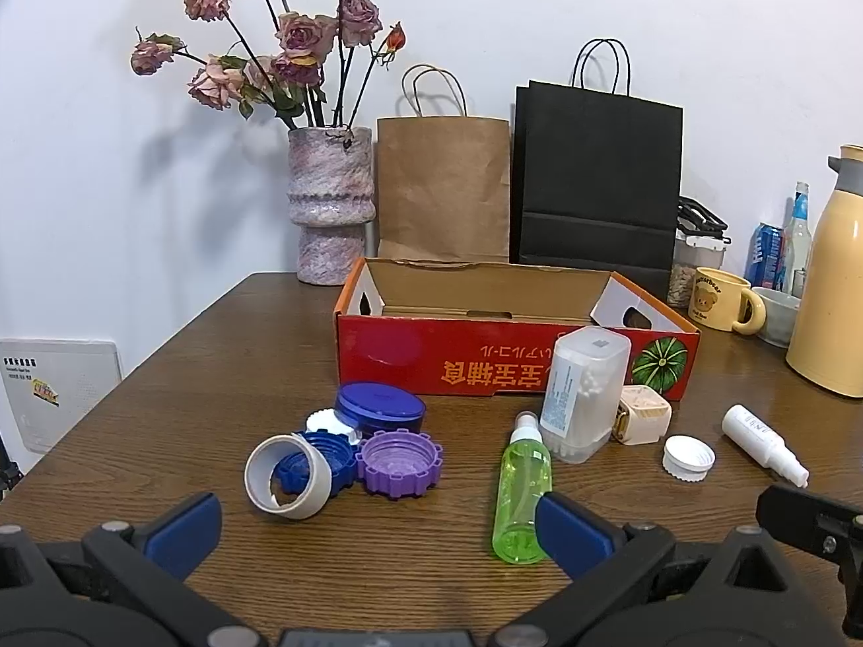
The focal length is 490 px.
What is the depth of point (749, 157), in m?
0.660
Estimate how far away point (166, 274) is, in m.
0.870
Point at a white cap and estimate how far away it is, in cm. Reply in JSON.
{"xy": [686, 457], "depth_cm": 29.8}
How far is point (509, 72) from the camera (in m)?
0.667
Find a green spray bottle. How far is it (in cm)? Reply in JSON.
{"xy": [524, 478], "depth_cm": 26.7}
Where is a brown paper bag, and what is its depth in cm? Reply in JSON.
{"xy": [440, 168], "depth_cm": 69.4}
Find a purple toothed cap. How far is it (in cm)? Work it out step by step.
Location: (400, 463)
Edge pixels: (357, 467), (442, 460)
Apparent span = √((442 − 357)² + (467 − 460)²) = 85 px
Physical span ≈ 5.2 cm
Distance from the camera = focal length × physical span ÷ apparent span = 490 × 5.2 ÷ 85 = 30.0 cm
